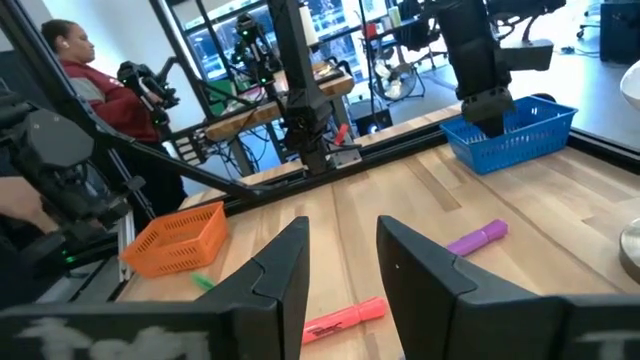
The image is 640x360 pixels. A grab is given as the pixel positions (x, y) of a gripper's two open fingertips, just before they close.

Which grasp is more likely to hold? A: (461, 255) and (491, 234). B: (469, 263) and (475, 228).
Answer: B

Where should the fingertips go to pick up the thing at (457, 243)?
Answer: [[466, 228], [495, 260]]

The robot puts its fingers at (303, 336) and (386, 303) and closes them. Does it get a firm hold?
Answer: Yes

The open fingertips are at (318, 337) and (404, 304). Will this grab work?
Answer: No

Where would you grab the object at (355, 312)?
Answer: [[303, 338], [389, 310]]

